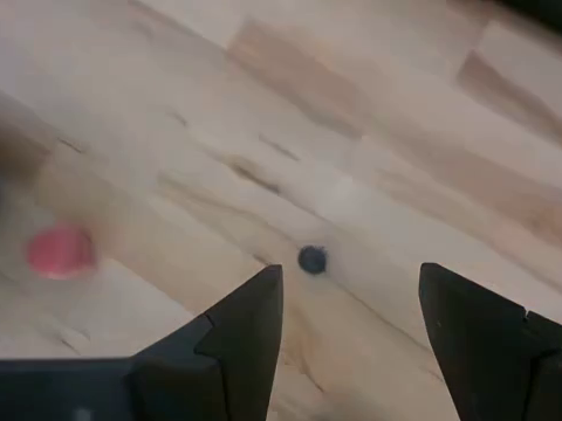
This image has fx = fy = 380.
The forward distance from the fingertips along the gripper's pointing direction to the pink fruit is 80 millimetres.
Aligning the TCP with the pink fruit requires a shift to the left.
